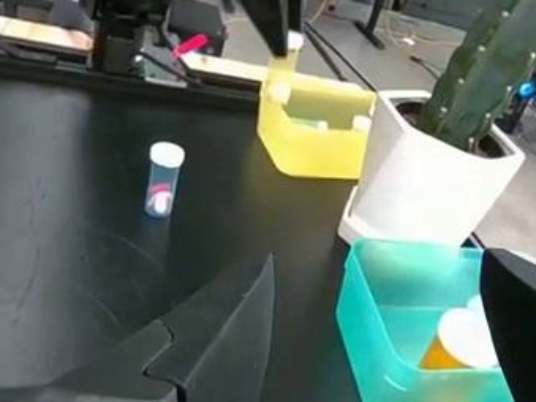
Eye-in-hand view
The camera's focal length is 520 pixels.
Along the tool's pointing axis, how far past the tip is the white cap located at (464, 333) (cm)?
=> 18.7 cm
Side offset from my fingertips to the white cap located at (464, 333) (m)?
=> 0.071 m right
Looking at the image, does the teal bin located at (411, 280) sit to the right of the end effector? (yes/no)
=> yes
